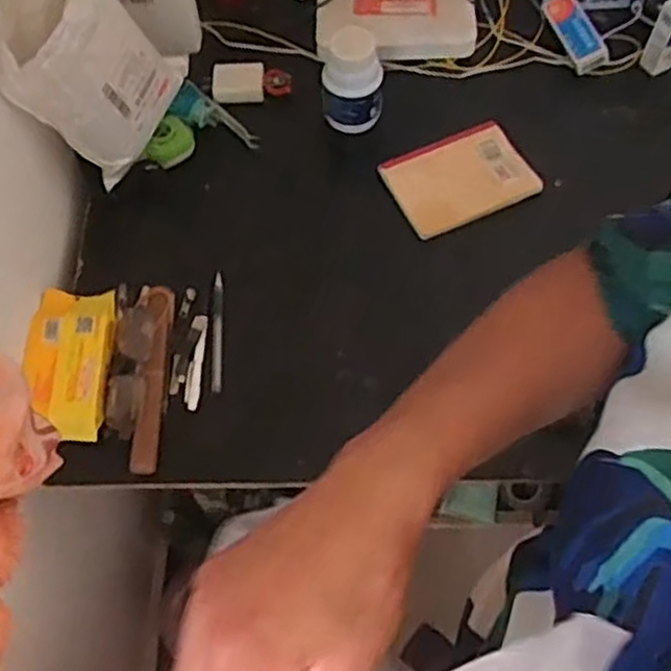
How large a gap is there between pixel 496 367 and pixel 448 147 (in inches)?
21.85

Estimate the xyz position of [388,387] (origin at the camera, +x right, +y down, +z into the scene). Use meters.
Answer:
(0.050, 0.048, 0.741)

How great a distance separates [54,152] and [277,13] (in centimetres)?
37.0

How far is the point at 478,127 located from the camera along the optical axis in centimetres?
88.0

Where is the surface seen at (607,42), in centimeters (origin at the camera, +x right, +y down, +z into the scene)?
(32.3, -35.0, 90.3)

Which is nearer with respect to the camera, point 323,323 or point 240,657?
point 240,657

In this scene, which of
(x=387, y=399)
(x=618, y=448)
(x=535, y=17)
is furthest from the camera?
(x=535, y=17)

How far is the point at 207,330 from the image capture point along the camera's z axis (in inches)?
30.12

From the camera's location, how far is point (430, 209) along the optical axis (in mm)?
829

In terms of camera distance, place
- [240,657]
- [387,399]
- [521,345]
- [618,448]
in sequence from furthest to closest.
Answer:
1. [387,399]
2. [521,345]
3. [618,448]
4. [240,657]

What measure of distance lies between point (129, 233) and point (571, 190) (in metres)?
0.491

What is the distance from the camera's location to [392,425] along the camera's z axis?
1.078 ft

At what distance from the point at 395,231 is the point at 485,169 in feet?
0.424

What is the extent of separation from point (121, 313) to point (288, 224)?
0.670 feet

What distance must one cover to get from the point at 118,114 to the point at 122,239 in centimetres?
13.0

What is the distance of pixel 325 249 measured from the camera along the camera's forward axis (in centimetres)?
81.0

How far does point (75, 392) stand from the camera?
0.718 metres

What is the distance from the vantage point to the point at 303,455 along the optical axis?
28.71 inches

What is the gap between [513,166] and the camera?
0.847 m

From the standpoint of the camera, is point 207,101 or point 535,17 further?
point 535,17

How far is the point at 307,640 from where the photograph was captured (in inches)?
10.93

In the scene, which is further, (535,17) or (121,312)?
(535,17)

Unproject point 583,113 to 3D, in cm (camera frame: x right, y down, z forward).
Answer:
(29.3, -26.4, 90.2)
